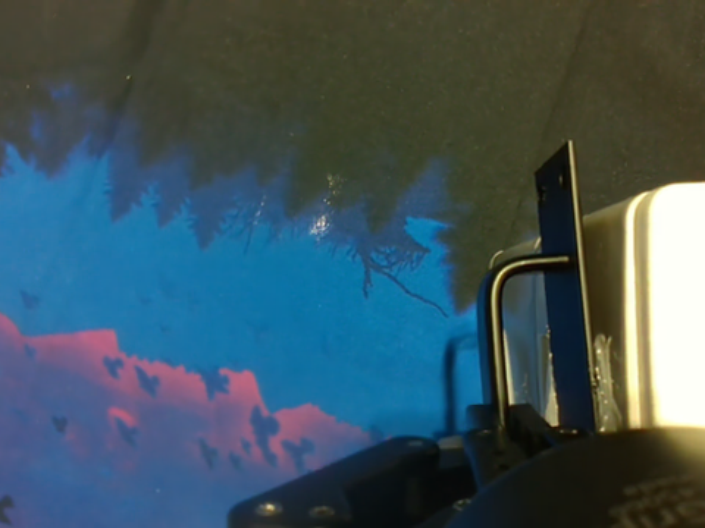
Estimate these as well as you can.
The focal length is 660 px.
What's the distance from my viewpoint to the bar at [563, 279] in cm? Leave out the unit.
20.8
How far off is the spot at [610, 411] from whoever took this picture in cm? Leave out the unit.
18.8
distance the bar at [563, 279] and the spot at [651, 389]
Answer in cm. Leave out the unit.
4.6
Estimate the distance from the camera to the spot at [387, 94]. Answer in cm. Leave out the unit.
37.7
Tell me how far into the scene the spot at [616, 238] sits, measured from the camera. Answer in cm. Leave out the unit.
18.7
